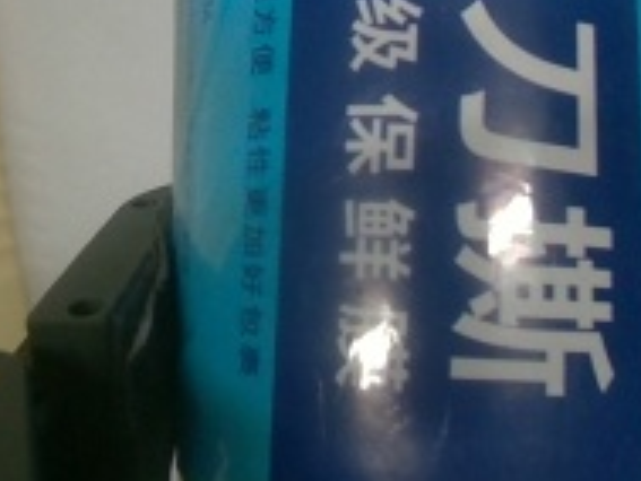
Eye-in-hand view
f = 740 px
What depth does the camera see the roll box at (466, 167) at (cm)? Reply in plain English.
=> Estimated at 6.5 centimeters.
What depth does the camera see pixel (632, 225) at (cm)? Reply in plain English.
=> Estimated at 6.8 centimeters.
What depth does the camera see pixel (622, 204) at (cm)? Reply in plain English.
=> Estimated at 6.8 centimeters.
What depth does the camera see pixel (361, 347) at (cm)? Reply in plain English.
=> Estimated at 6.5 centimeters.
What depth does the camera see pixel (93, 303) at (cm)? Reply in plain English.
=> Estimated at 7.4 centimeters.
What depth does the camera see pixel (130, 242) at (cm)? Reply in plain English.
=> Estimated at 8.6 centimeters.
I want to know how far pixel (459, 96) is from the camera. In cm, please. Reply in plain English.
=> Maybe 6.6 centimeters.
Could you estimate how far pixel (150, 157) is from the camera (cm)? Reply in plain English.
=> Maybe 25.3 centimeters.
